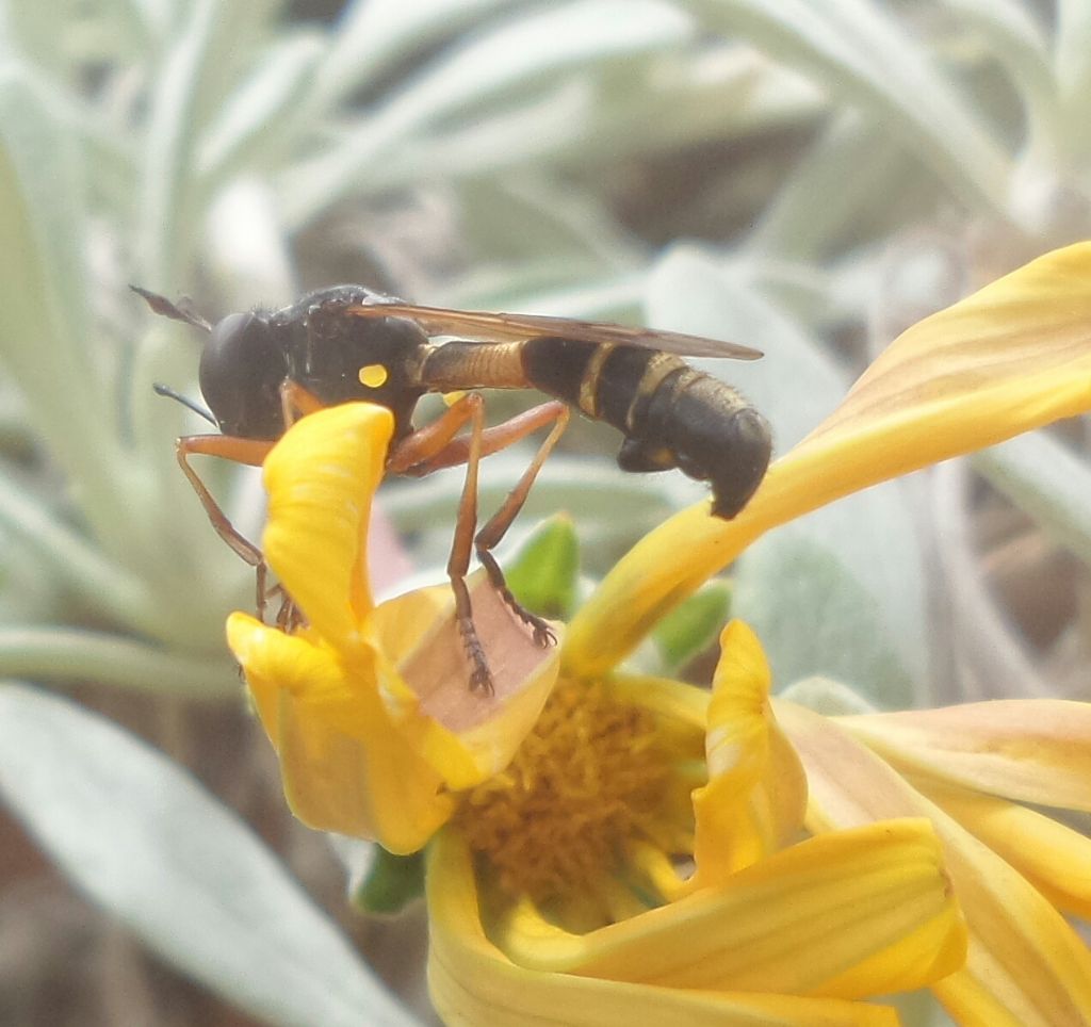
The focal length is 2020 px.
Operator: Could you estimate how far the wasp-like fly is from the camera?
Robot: 6.1 centimetres.
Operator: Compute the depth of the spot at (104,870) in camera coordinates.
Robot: 6.1 centimetres.
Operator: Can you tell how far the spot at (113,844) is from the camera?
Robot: 6.3 centimetres.
